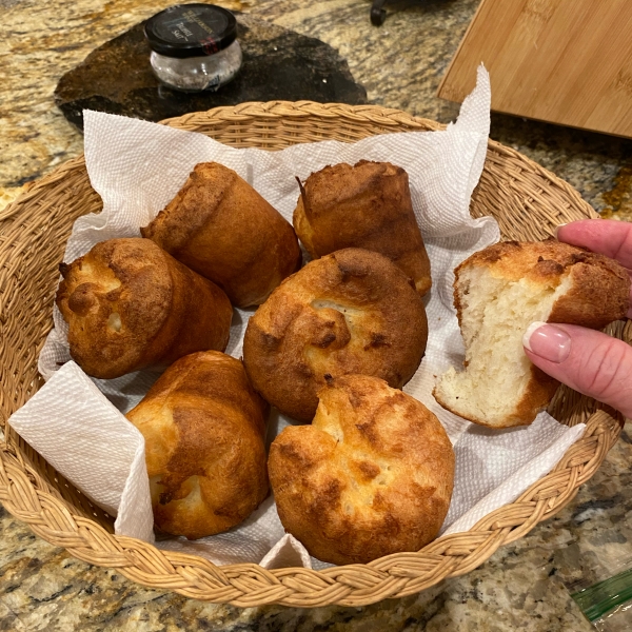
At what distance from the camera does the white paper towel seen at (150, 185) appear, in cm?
Around 42.3 cm.
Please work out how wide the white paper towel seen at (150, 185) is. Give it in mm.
About 220 mm, judging by the image.
